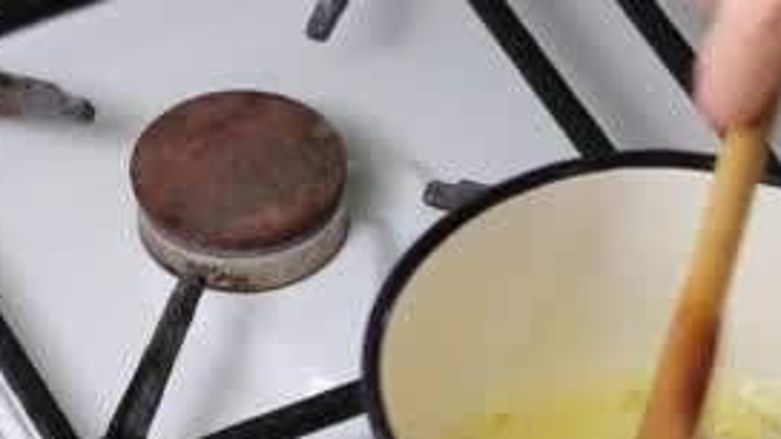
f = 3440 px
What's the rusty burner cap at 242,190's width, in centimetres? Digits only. 6.8
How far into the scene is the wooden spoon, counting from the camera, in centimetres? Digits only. 90.2
